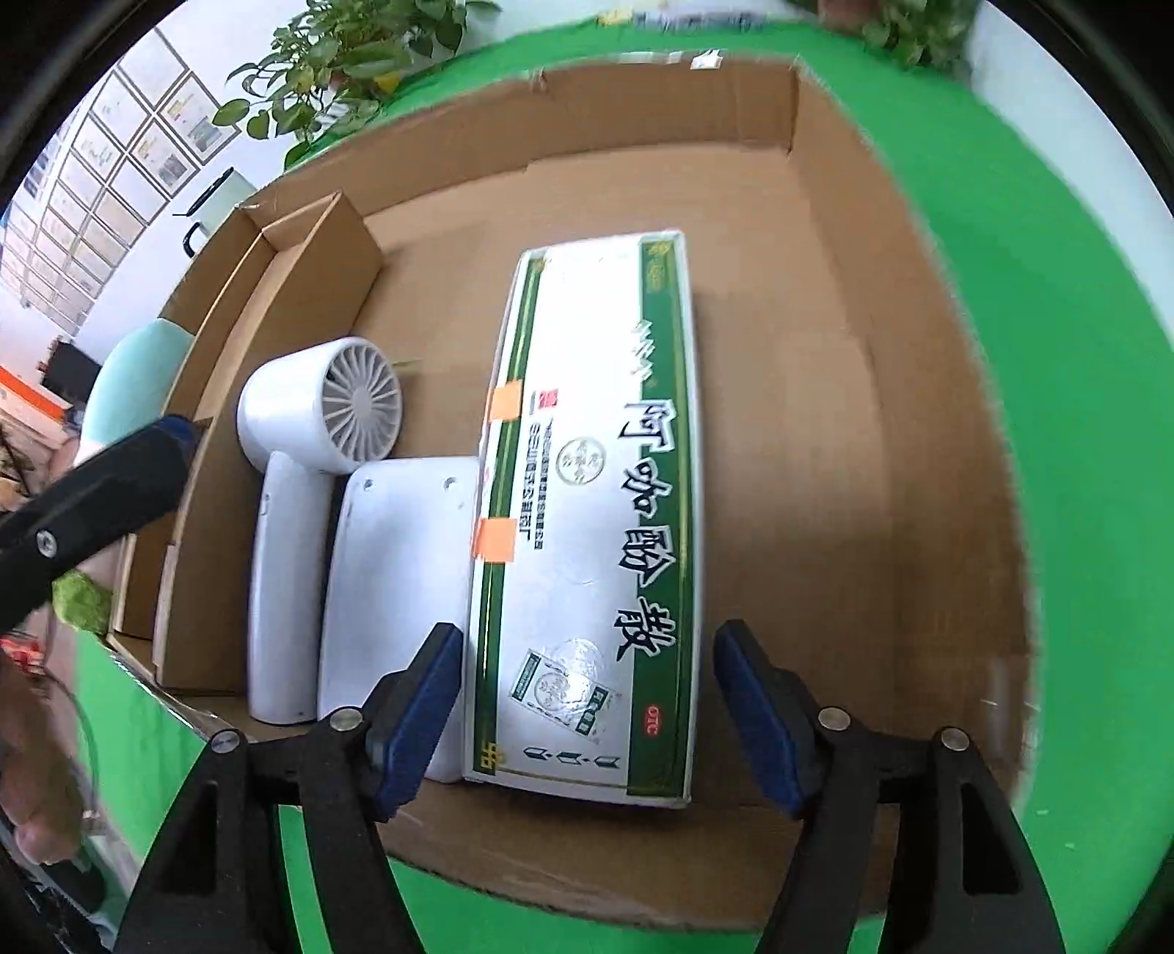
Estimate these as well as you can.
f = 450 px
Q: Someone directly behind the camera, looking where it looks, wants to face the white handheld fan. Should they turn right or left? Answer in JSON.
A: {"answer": "left"}
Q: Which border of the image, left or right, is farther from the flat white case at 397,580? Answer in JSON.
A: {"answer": "right"}
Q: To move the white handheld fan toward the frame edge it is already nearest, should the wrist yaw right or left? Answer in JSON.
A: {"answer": "right"}
